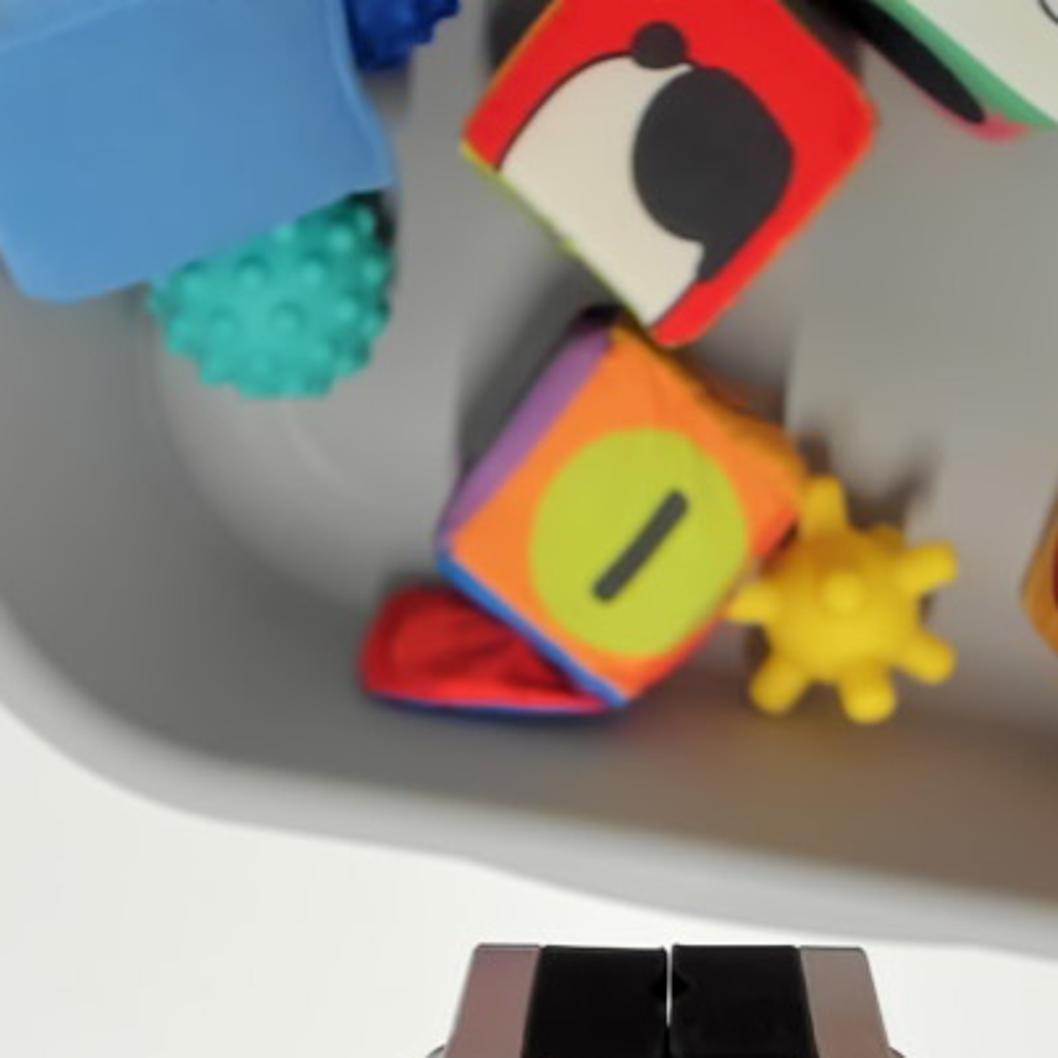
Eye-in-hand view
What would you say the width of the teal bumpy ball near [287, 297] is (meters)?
Around 0.063 m, I'd say.
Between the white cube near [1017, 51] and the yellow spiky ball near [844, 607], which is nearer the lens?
The white cube, it seems.
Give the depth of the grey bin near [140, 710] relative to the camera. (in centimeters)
Looks like 35.7 cm.
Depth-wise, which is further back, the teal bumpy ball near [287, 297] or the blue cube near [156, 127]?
Looks like the teal bumpy ball.
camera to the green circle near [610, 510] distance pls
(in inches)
Roughly 14.4 in.
